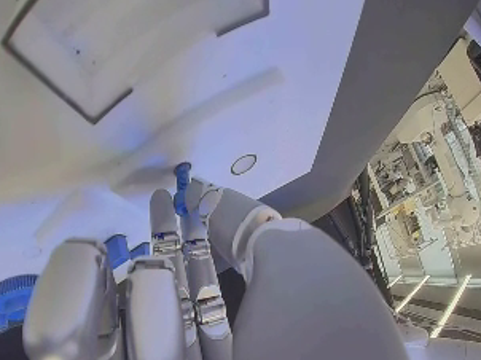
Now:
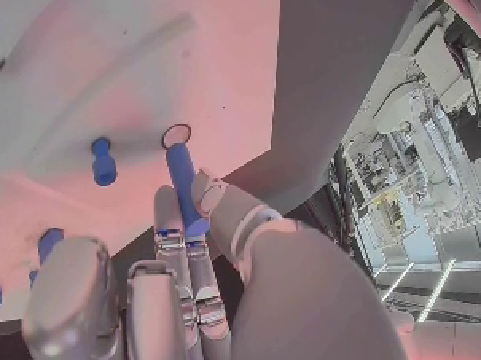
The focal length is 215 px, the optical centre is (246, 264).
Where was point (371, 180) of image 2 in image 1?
[390, 189]
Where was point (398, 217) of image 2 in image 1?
[416, 228]
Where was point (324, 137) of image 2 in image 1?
[355, 157]
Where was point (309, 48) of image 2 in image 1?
[359, 93]
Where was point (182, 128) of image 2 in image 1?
[250, 157]
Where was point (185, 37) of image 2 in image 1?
[270, 87]
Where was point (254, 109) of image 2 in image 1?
[306, 140]
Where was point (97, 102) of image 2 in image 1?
[188, 133]
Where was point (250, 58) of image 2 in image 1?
[313, 103]
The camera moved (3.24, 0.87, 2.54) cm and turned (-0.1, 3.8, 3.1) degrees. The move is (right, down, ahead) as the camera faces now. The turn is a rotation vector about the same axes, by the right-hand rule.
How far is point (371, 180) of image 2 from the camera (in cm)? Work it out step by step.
Match in image 1: (390, 189)
Lens distortion: too large to triangulate
Estimated depth ≈ 333.8 cm
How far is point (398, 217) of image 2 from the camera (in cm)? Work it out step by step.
Match in image 1: (416, 228)
Lens distortion: too large to triangulate
Estimated depth ≈ 288.5 cm
